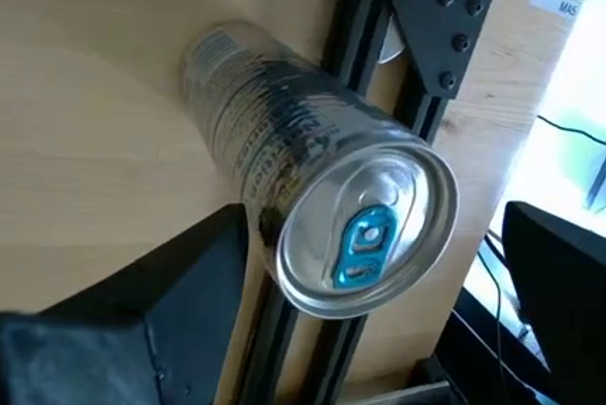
[request] Please state the horizontal and vertical adjustment that aligns the gripper's axis with the can. Measure in mm. Count right and up as positive.
[reply] -11, 15
[request] Quick one: lateral offset from the jaws to the silver lid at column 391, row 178? Measure in mm. Positive means right.
[reply] 5
[request] In the approach direction, what's the distance between the fingertips and the silver lid? Measure in mm.
[reply] 12
